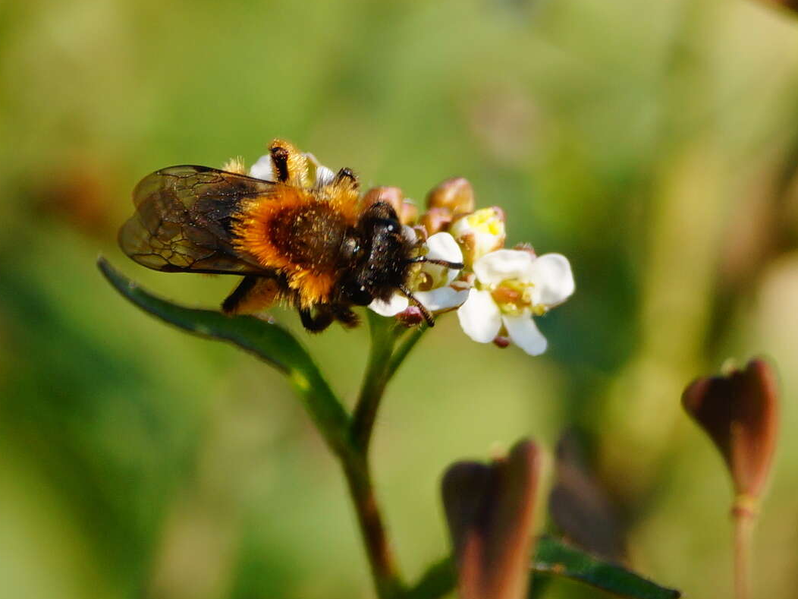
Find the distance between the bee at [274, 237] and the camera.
7 cm
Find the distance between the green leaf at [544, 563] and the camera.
5 cm
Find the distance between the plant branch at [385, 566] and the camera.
5 cm
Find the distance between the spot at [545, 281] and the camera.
6 cm
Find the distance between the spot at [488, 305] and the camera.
6 cm
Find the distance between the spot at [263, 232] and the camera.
7 cm
